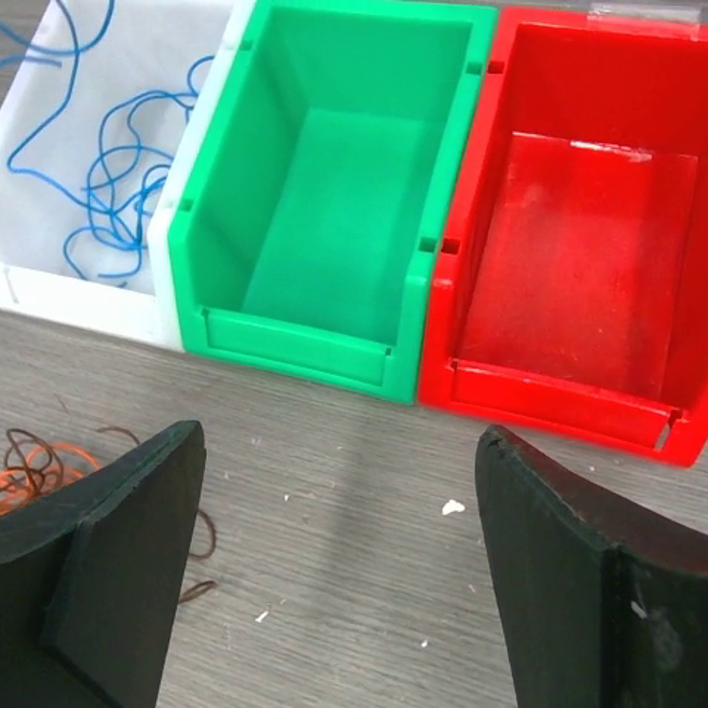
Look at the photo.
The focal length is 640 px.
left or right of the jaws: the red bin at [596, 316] right
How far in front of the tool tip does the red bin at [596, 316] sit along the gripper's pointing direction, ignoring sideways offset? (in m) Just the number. 0.139
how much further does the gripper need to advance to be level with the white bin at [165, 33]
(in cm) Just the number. 28.6
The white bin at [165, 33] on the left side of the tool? yes
